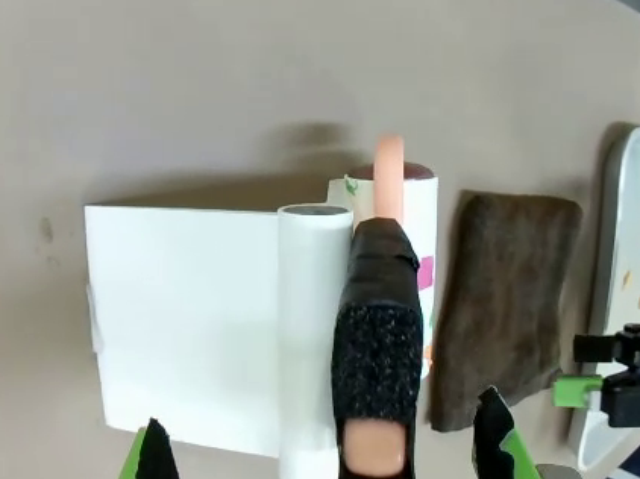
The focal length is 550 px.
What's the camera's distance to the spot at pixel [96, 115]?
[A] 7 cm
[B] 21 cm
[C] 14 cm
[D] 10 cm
[B] 21 cm
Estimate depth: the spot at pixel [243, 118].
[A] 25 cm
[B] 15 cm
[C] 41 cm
[A] 25 cm
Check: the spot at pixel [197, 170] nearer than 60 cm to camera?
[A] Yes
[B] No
[A] Yes
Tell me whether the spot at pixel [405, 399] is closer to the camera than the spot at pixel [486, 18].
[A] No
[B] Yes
[B] Yes
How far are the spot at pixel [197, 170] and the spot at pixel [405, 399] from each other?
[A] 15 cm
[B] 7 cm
[A] 15 cm
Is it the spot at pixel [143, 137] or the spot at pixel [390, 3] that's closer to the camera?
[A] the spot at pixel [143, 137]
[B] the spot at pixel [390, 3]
[A] the spot at pixel [143, 137]
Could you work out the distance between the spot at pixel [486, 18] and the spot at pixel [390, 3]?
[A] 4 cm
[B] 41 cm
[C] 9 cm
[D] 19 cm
[C] 9 cm
